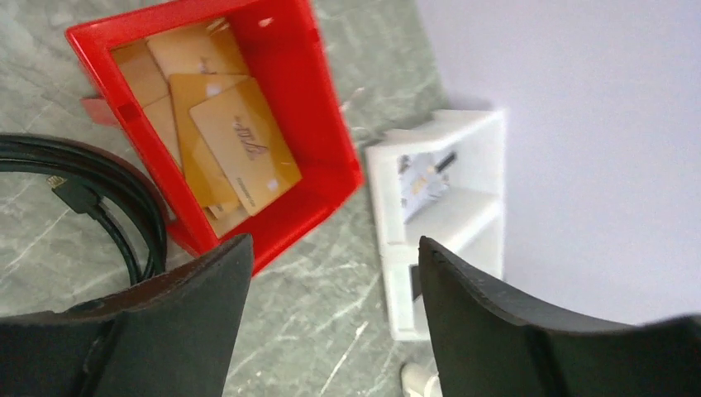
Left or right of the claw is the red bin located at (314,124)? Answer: Pretty sure it's left.
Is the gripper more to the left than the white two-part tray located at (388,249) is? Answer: Yes
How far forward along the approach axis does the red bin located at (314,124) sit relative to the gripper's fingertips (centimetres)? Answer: I'd say 11.6 centimetres.
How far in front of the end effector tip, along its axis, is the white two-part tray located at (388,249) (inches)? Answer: It's 4.7 inches.
